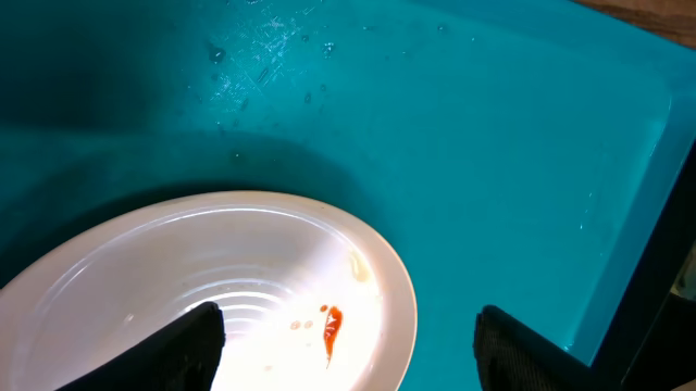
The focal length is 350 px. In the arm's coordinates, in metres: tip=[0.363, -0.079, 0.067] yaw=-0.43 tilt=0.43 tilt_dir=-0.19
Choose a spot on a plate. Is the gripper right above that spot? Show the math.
Plate: pixel (143, 273)
Where the gripper would land: (286, 226)
Offset right in the image ≈ -0.057 m
Offset up in the image ≈ -0.011 m
Image right, in the arm's axes = (cos(yaw), sin(yaw)) = (cos(-0.43), sin(-0.43)) = (0.909, -0.417)
Image up, in the arm's axes = (-sin(yaw), cos(yaw)) = (0.417, 0.909)
Move = offset right × image right + offset up × image up = -0.057 × (0.909, -0.417) + (-0.011) × (0.417, 0.909) = (-0.056, 0.014) m
Goal = tip + move = (0.363, -0.079) + (-0.056, 0.014) = (0.307, -0.065) m
Length of the move = √((-0.056)² + 0.014²) = 0.058 m
Lined up (within 0.02 m)? 0.058 ≥ 0.02, so no
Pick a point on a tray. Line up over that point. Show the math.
Tray: pixel (489, 163)
Where the gripper would land: (286, 226)
Offset right in the image ≈ 0.119 m
Offset up in the image ≈ 0.014 m
Image right, in the arm's axes = (cos(yaw), sin(yaw)) = (cos(-0.43), sin(-0.43)) = (0.909, -0.417)
Image up, in the arm's axes = (-sin(yaw), cos(yaw)) = (0.417, 0.909)
Move = offset right × image right + offset up × image up = 0.119 × (0.909, -0.417) + 0.014 × (0.417, 0.909) = (0.114, -0.037) m
Goal = tip + move = (0.363, -0.079) + (0.114, -0.037) = (0.477, -0.116) m
Length of the move = √(0.114² + (-0.037)²) = 0.120 m
Lined up before the move (within 0.02 m)? 0.120 ≥ 0.02, so no
